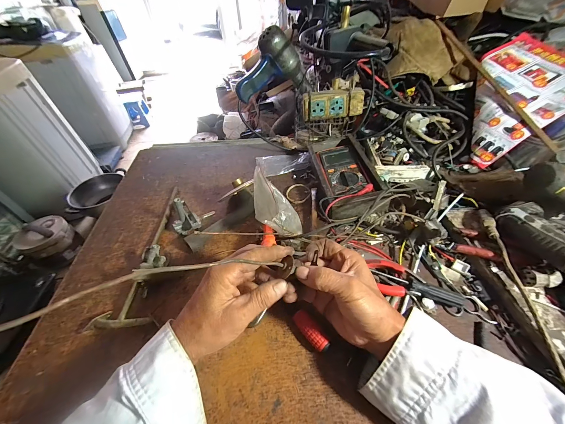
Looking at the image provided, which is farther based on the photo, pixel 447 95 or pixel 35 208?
pixel 35 208

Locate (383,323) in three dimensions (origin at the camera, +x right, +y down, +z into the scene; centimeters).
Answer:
(10.4, 11.6, 24.9)

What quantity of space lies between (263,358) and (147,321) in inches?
6.37

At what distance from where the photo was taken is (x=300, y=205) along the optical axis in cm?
48.6

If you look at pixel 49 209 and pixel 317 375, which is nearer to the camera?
pixel 317 375

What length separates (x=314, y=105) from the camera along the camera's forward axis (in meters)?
0.534

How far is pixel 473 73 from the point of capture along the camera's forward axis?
0.561m

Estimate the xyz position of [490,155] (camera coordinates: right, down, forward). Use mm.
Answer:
(411, -112, 476)

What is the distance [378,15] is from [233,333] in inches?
34.13

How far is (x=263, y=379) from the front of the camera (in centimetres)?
29.1

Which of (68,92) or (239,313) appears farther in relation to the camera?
(68,92)

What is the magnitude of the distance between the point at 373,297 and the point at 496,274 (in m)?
0.243

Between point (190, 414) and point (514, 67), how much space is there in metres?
0.825

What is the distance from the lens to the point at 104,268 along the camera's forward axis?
1.275 feet

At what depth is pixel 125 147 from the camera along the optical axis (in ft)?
6.961

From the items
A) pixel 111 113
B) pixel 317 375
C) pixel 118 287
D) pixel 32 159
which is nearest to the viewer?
pixel 317 375

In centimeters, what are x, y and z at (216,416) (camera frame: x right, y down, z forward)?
(-7.3, 22.8, 26.7)

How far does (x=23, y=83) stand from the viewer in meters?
1.228

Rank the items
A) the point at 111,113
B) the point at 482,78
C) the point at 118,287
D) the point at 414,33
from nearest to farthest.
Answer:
1. the point at 118,287
2. the point at 482,78
3. the point at 414,33
4. the point at 111,113

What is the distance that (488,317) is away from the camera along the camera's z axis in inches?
13.32

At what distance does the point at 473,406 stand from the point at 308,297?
0.181 metres

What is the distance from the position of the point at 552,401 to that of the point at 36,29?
252.7 cm

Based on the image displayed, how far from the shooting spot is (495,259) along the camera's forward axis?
0.358 m
